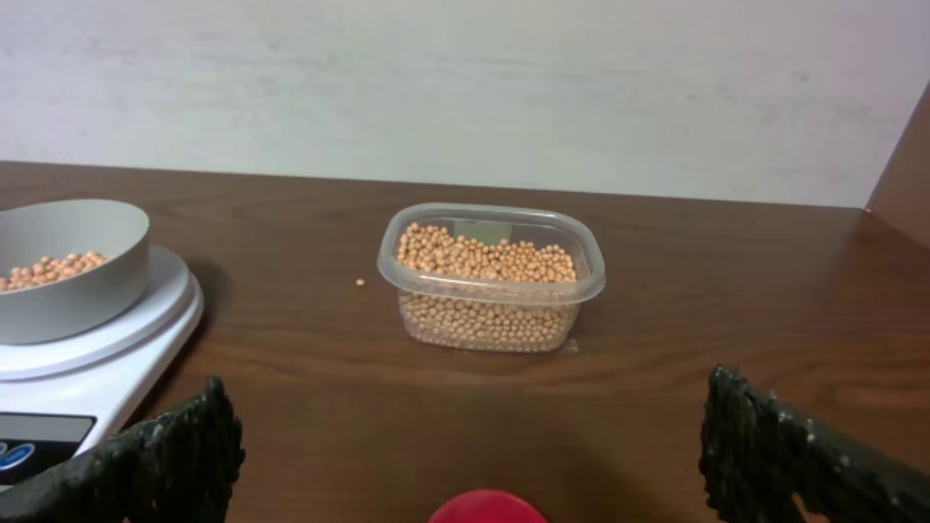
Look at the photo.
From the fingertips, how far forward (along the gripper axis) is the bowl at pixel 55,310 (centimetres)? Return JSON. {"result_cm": 15.3}
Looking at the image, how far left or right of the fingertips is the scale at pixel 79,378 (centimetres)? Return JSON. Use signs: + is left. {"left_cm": 23.0}
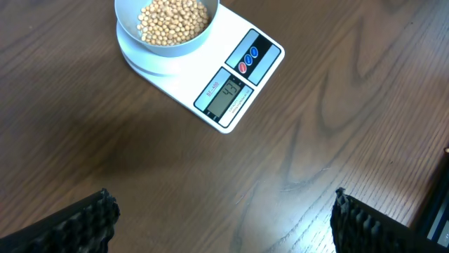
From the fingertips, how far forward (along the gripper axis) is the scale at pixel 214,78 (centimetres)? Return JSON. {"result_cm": 23.3}
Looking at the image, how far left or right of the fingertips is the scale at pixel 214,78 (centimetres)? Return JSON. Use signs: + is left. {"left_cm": 1.6}
